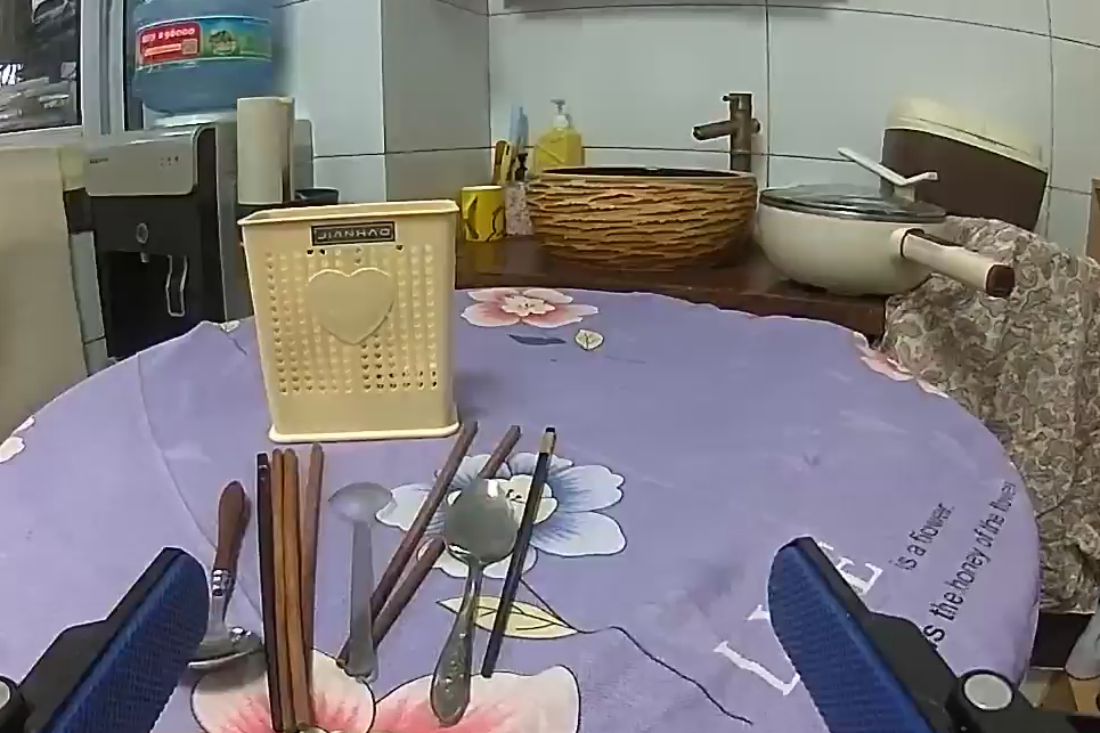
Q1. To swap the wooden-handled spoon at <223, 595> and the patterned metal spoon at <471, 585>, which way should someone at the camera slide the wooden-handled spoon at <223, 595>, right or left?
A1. right

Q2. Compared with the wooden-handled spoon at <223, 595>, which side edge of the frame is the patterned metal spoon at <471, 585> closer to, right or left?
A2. right

